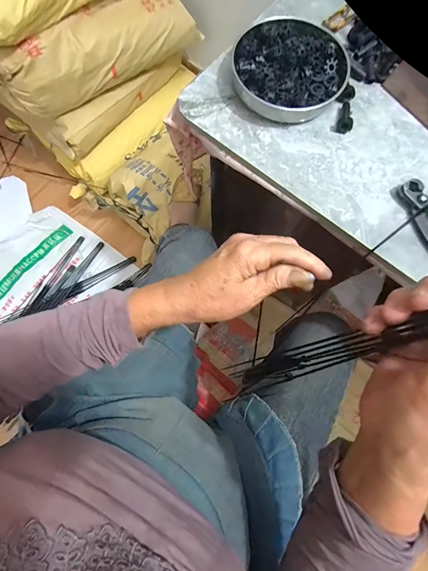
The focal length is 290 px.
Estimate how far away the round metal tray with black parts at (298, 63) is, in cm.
36.1
